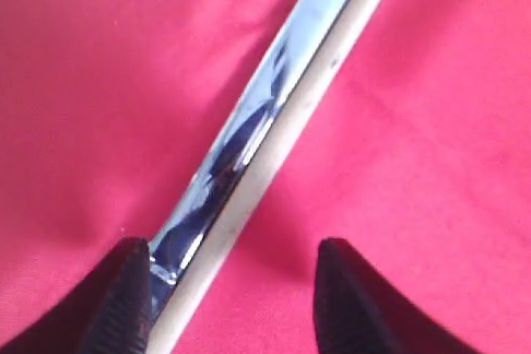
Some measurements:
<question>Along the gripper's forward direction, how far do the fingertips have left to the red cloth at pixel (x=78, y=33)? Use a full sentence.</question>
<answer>The red cloth at pixel (x=78, y=33) lies ahead of the gripper tips, along the gripper axis, by 37 millimeters.</answer>
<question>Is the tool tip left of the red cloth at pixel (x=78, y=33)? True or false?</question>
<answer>False</answer>
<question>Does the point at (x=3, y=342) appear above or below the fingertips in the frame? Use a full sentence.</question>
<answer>In the frame, the point at (x=3, y=342) is below the fingertips.</answer>
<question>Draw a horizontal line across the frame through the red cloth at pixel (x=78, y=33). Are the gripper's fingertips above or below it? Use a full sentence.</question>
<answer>The gripper's fingertips appear below the red cloth at pixel (x=78, y=33) in the frame.</answer>
